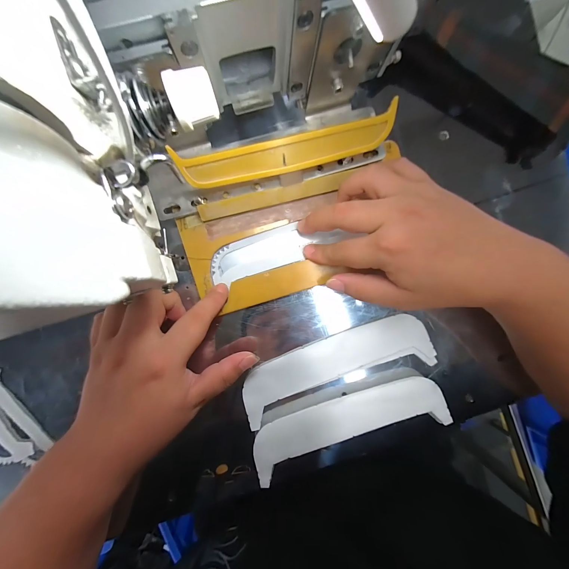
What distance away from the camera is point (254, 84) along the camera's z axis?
7.89 inches

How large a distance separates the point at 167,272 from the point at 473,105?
33.2 centimetres

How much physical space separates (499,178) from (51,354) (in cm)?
48.9

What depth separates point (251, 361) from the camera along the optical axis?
0.721ft

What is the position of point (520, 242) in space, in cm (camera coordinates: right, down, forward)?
(17.0, -3.1, 18.0)

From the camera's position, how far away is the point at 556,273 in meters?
0.176

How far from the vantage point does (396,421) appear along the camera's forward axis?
24.3 cm

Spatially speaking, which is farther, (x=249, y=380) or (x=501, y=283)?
(x=249, y=380)

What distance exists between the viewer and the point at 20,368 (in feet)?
0.781

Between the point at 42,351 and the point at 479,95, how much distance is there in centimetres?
49.4

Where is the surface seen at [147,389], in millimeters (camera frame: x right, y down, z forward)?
(-97, 74, 176)

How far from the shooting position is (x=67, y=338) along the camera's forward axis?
252 millimetres

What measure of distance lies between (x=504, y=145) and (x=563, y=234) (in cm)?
11.5

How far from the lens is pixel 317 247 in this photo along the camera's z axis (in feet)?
0.772

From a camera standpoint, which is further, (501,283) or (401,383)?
(401,383)

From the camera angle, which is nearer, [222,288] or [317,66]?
[317,66]

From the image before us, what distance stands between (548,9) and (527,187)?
31.7 cm

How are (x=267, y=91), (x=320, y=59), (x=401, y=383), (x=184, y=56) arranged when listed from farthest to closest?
(x=401, y=383) → (x=267, y=91) → (x=320, y=59) → (x=184, y=56)

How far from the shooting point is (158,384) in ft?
0.590

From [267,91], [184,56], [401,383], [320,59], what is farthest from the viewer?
[401,383]

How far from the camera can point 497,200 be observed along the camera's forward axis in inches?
10.10

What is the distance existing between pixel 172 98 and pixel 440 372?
31.3cm

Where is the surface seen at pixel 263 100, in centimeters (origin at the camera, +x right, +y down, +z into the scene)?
(-1.8, -15.4, 20.9)
